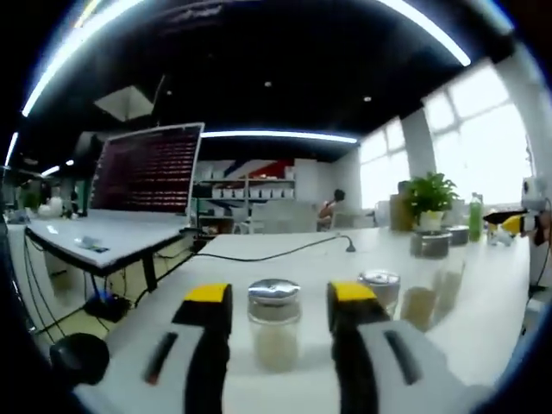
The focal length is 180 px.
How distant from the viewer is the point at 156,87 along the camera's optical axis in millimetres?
1706

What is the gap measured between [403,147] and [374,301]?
3689 mm

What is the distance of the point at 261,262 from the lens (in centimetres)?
50.9

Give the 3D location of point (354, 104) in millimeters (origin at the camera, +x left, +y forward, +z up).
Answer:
(-1373, 2778, 1859)

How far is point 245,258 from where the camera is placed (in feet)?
1.789

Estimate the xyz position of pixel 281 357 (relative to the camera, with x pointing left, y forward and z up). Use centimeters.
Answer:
(0.0, 11.6, -13.4)

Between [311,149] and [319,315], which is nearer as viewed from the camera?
[319,315]

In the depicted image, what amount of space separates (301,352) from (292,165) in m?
5.608

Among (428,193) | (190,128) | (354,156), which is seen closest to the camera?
(190,128)

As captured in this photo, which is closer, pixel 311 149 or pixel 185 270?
pixel 185 270

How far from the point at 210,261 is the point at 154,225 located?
246mm

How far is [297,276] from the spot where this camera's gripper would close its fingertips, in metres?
0.291

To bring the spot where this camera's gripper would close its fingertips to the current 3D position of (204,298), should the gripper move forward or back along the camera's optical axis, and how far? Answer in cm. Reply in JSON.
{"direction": "back", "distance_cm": 4.2}

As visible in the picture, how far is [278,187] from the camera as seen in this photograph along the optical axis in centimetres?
532.6

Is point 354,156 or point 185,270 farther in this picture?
point 354,156

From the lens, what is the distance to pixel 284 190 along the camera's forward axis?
17.424ft

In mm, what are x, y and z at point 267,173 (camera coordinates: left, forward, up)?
(403, 5390, 935)

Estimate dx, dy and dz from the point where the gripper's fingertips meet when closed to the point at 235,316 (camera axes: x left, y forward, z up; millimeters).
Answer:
(62, 92, -109)

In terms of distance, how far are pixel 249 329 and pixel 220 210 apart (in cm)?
523.0

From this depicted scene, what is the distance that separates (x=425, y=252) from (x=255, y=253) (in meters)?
0.552

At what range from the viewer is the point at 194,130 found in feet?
1.214

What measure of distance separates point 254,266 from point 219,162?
17.714ft

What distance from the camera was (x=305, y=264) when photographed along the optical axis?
484mm

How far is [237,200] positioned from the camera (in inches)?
203.45

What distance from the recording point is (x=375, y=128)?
3556 mm

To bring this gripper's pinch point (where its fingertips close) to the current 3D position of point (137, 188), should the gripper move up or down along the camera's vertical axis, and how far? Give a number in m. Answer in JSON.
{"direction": "up", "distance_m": 0.088}

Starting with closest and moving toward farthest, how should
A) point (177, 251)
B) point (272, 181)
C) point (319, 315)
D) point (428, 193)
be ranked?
1. point (319, 315)
2. point (428, 193)
3. point (177, 251)
4. point (272, 181)
